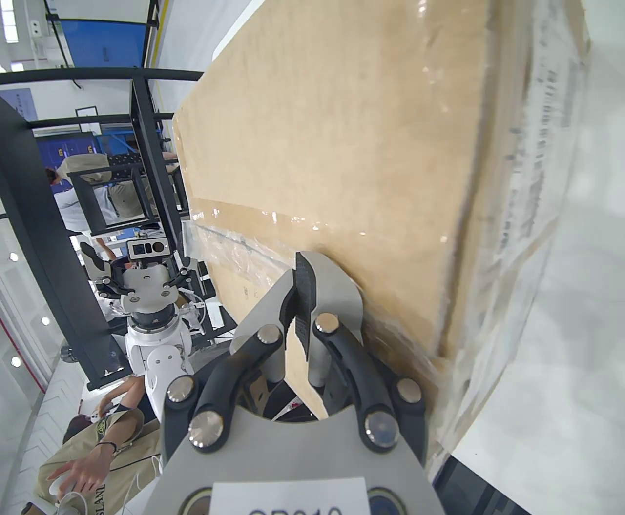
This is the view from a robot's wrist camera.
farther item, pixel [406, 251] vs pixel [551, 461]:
pixel [551, 461]
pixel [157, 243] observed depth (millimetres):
400
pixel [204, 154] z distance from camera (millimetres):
191
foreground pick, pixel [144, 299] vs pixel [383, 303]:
pixel [383, 303]
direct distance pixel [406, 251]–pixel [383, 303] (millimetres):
25
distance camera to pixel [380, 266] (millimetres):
89
